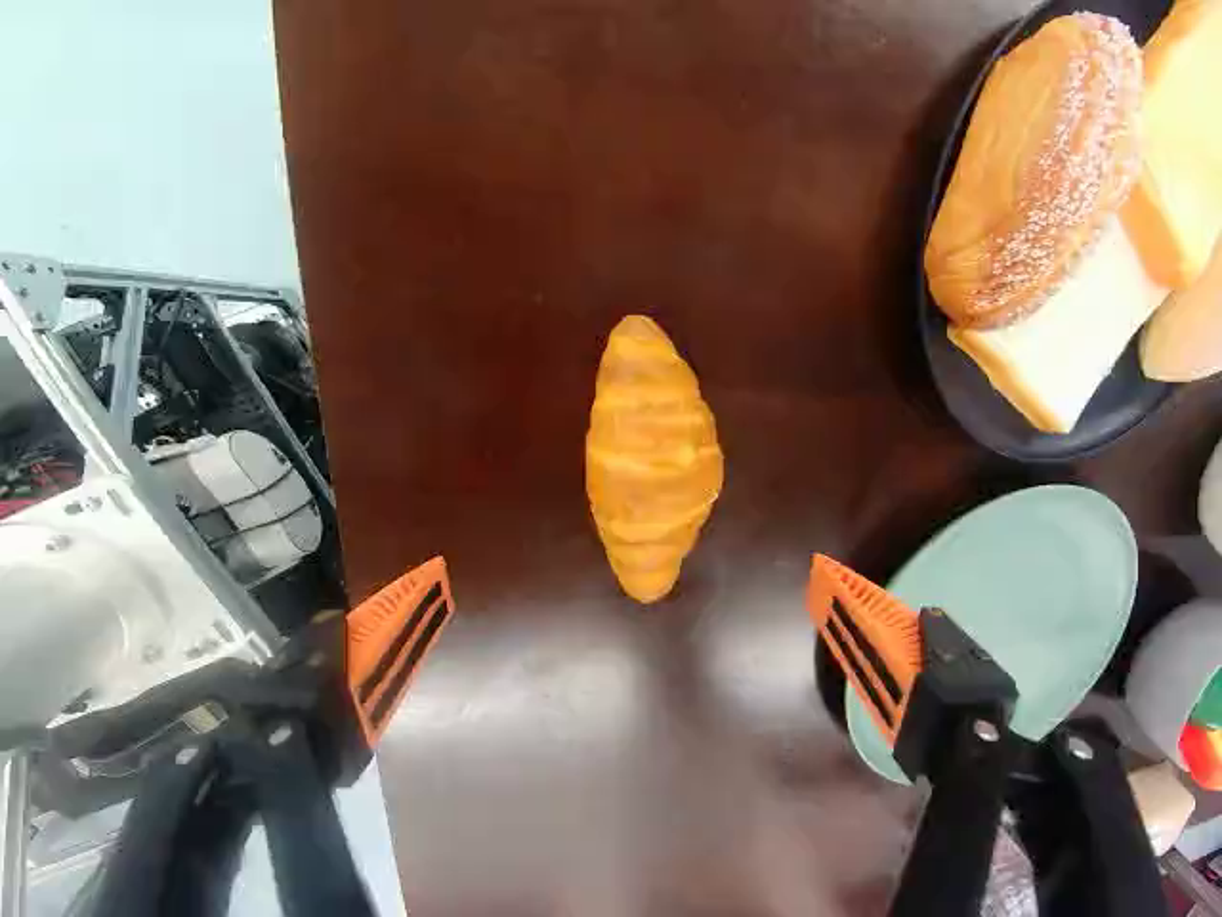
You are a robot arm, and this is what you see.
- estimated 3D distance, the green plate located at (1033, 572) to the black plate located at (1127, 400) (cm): 13.3
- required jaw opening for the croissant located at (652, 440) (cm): 6.5
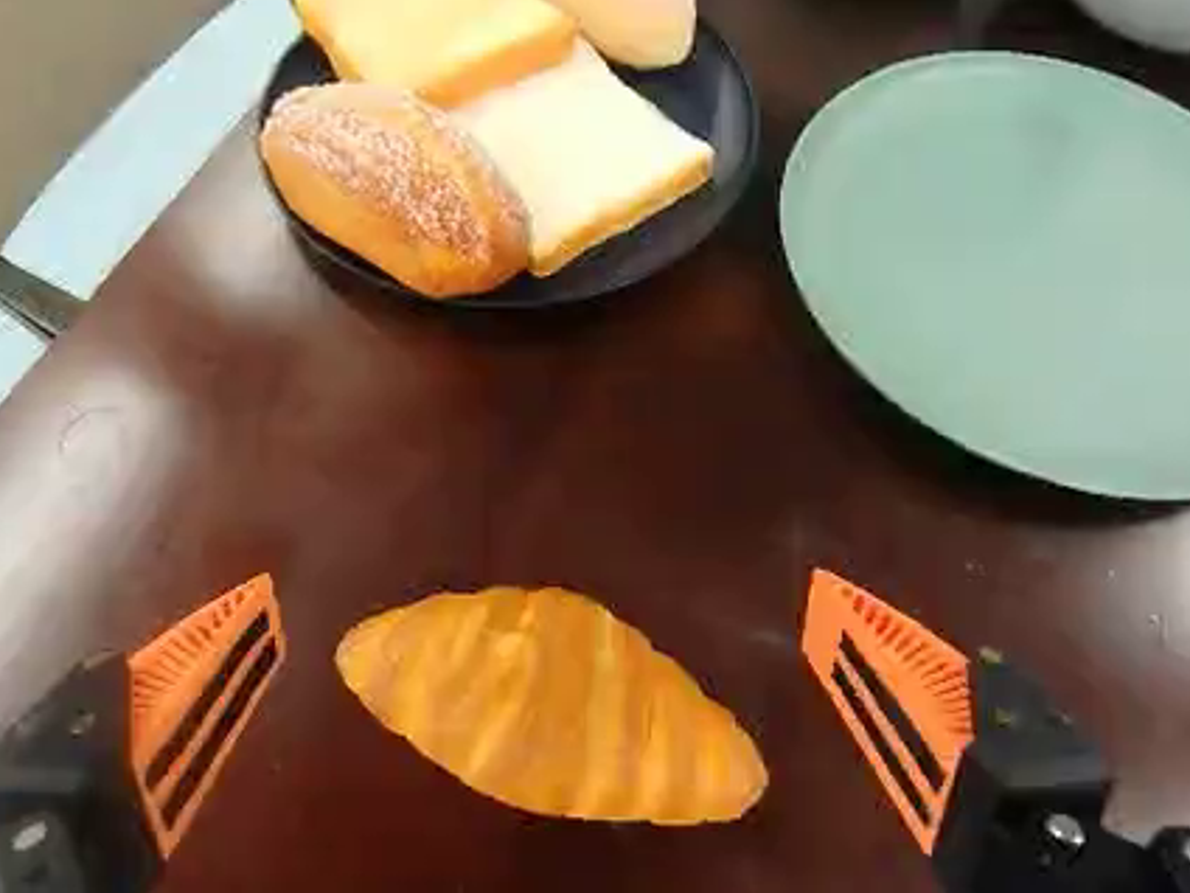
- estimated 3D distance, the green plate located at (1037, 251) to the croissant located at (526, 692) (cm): 32.6
